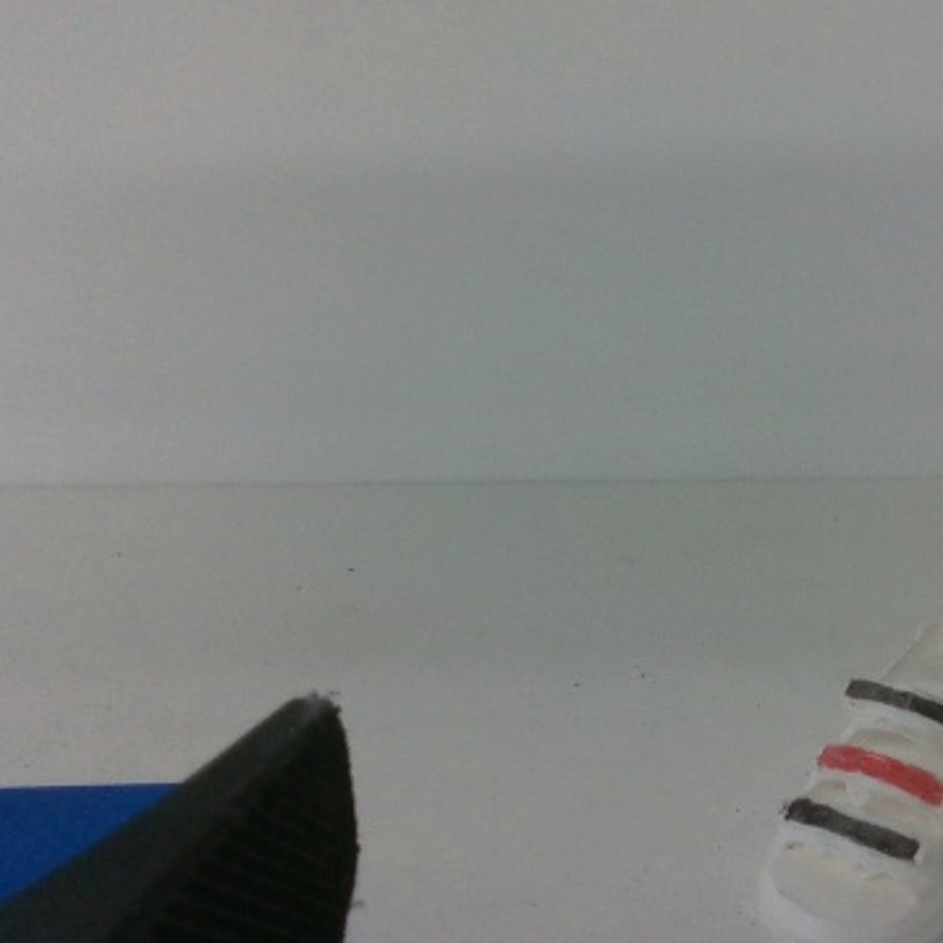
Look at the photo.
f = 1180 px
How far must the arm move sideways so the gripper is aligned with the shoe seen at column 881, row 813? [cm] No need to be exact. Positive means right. 6
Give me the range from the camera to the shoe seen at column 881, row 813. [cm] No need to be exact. 34
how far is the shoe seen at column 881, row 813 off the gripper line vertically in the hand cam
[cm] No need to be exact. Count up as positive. -13
